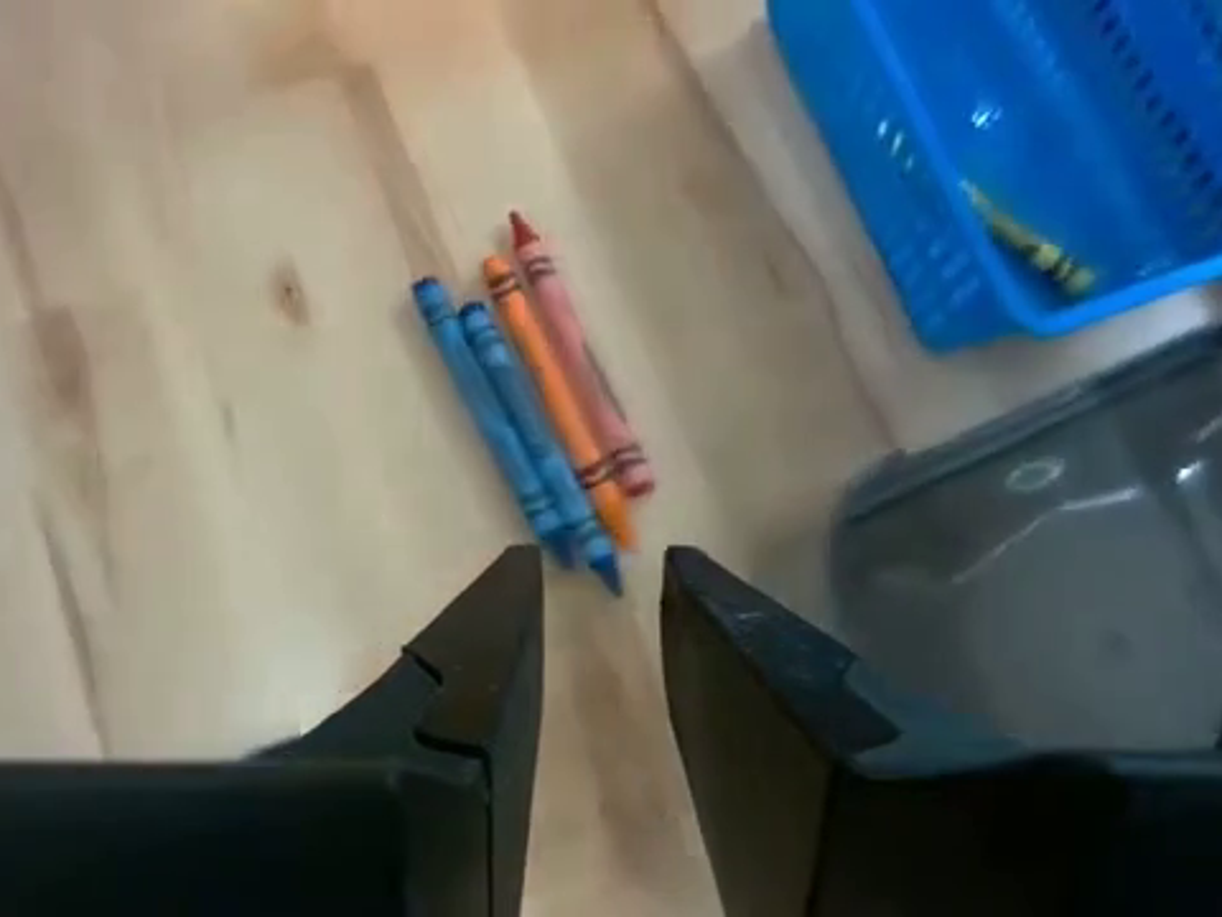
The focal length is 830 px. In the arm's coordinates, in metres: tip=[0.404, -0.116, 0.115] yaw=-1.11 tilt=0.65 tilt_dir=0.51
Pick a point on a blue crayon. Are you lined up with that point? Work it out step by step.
Blue crayon: at (497, 357)
Going straight down, the gripper lands at: (599, 648)
Offset right in the picture ≈ -0.027 m
Offset up in the picture ≈ 0.078 m
Picture right, in the arm's axes = (cos(yaw), sin(yaw)) = (cos(-1.11), sin(-1.11)) = (0.445, -0.896)
Picture up, in the arm's axes = (-sin(yaw), cos(yaw)) = (0.896, 0.445)
Move = offset right × picture right + offset up × picture up = -0.027 × (0.445, -0.896) + 0.078 × (0.896, 0.445) = (0.058, 0.059) m
New position = tip + move = (0.404, -0.116) + (0.058, 0.059) = (0.462, -0.057) m
Length of the move = √(0.058² + 0.059²) = 0.083 m
Lined up (within 0.02 m)? 0.083 ≥ 0.02, so no
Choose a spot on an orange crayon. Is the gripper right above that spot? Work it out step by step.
Orange crayon: at (591, 467)
Going straight down, the gripper lands at: (599, 648)
Offset right in the picture ≈ -0.001 m
Offset up in the picture ≈ 0.047 m
Picture right, in the arm's axes = (cos(yaw), sin(yaw)) = (cos(-1.11), sin(-1.11)) = (0.445, -0.896)
Picture up, in the arm's axes = (-sin(yaw), cos(yaw)) = (0.896, 0.445)
Move = offset right × picture right + offset up × picture up = -0.001 × (0.445, -0.896) + 0.047 × (0.896, 0.445) = (0.042, 0.022) m
New position = tip + move = (0.404, -0.116) + (0.042, 0.022) = (0.446, -0.094) m
Length of the move = √(0.042² + 0.022²) = 0.047 m
Lined up (within 0.02 m)? 0.047 ≥ 0.02, so no
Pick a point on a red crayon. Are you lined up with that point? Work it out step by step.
Red crayon: at (591, 393)
Going straight down, the gripper lands at: (599, 648)
Offset right in the picture ≈ -0.001 m
Offset up in the picture ≈ 0.068 m
Picture right, in the arm's axes = (cos(yaw), sin(yaw)) = (cos(-1.11), sin(-1.11)) = (0.445, -0.896)
Picture up, in the arm's axes = (-sin(yaw), cos(yaw)) = (0.896, 0.445)
Move = offset right × picture right + offset up × picture up = -0.001 × (0.445, -0.896) + 0.068 × (0.896, 0.445) = (0.060, 0.031) m
New position = tip + move = (0.404, -0.116) + (0.060, 0.031) = (0.464, -0.085) m
Length of the move = √(0.060² + 0.031²) = 0.068 m
Lined up (within 0.02 m)? 0.068 ≥ 0.02, so no
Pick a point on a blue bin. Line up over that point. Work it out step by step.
Blue bin: at (1146, 118)
Going straight down, the gripper lands at: (599, 648)
Offset right in the picture ≈ 0.167 m
Offset up in the picture ≈ 0.154 m
Picture right, in the arm's axes = (cos(yaw), sin(yaw)) = (cos(-1.11), sin(-1.11)) = (0.445, -0.896)
Picture up, in the arm's axes = (-sin(yaw), cos(yaw)) = (0.896, 0.445)
Move = offset right × picture right + offset up × picture up = 0.167 × (0.445, -0.896) + 0.154 × (0.896, 0.445) = (0.212, -0.081) m
New position = tip + move = (0.404, -0.116) + (0.212, -0.081) = (0.616, -0.197) m
Length of the move = √(0.212² + (-0.081)²) = 0.227 m
Lined up to begin with (within 0.02 m)? 0.227 ≥ 0.02, so no
